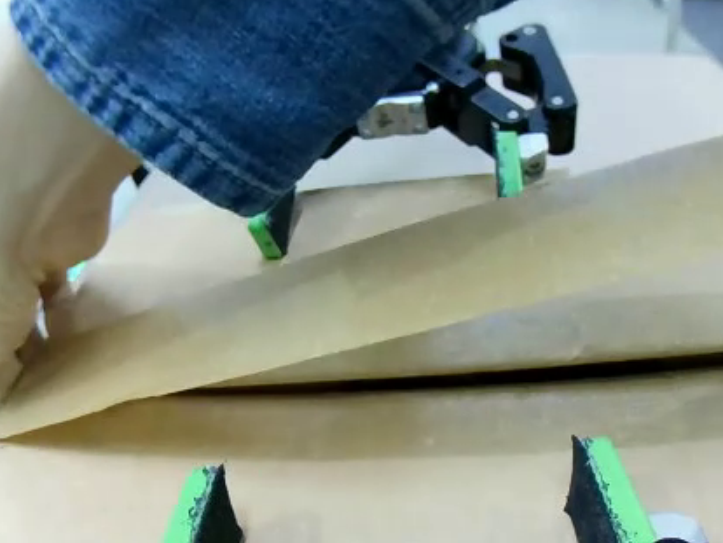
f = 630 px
Q: which one closer to camera, the spot at (666, 138) or the spot at (654, 9)?
A: spot at (666, 138)
Q: How far does the camera sit from the spot at (678, 89) in cm?
A: 59
Q: Tell me the distance between the camera and the spot at (571, 161). [cm]
A: 48
Q: What's the distance from my viewpoint to the spot at (645, 95) in cm?
A: 58
Q: I want to know how far the spot at (678, 89) is from the spot at (647, 135). [cm]
A: 13
Q: is the spot at (647, 135) closer than 100 cm to the camera
A: Yes
Q: What's the 3D distance the spot at (571, 161) to the spot at (613, 140) in cm?
A: 6
